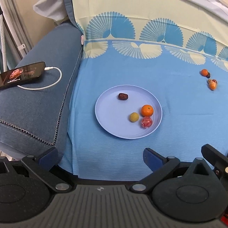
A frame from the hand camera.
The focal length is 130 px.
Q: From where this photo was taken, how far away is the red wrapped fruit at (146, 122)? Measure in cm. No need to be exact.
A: 35
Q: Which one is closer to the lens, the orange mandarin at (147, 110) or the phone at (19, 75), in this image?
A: phone
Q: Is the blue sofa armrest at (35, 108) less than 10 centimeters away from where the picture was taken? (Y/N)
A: N
